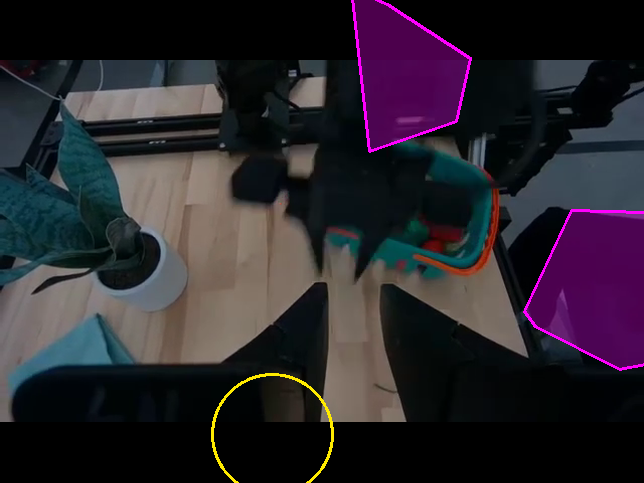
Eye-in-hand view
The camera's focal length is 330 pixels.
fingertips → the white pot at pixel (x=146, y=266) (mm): 375
